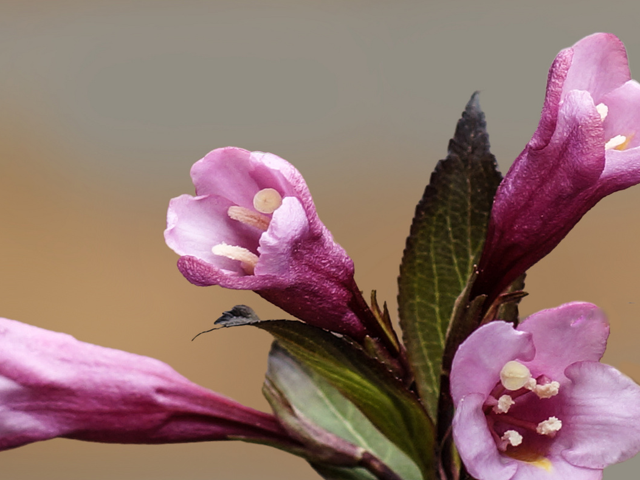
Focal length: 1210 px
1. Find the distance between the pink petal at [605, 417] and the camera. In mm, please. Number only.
109
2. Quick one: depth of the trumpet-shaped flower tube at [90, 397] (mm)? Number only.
115
